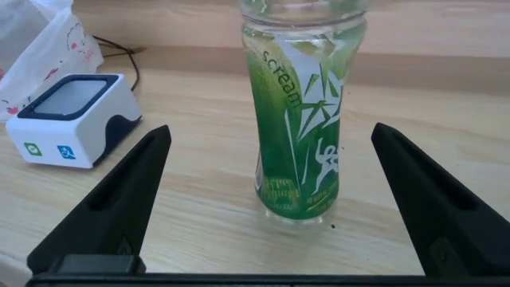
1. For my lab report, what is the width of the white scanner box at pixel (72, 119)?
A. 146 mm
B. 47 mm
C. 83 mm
A
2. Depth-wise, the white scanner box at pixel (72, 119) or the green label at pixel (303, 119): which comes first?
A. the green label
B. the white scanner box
A
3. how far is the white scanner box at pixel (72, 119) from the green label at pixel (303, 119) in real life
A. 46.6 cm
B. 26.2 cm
B
